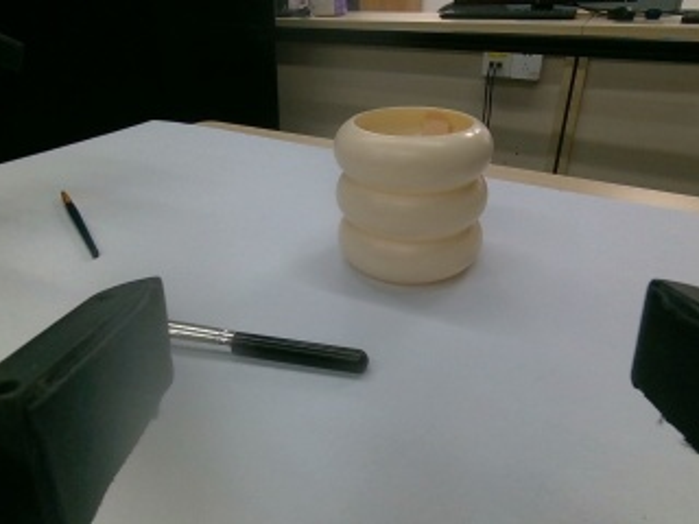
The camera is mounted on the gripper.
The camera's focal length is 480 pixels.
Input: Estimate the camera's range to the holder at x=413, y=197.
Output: 28.5 cm
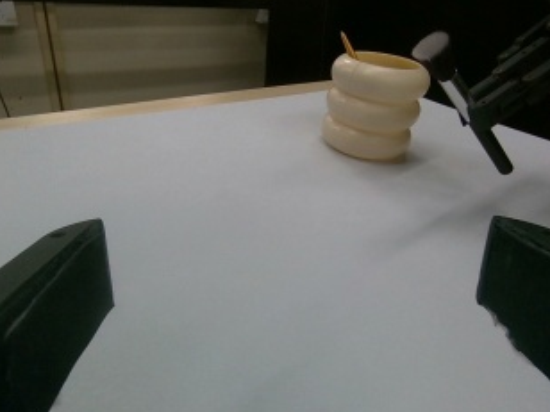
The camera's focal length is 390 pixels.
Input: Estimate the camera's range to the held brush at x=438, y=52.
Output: 28.1 cm
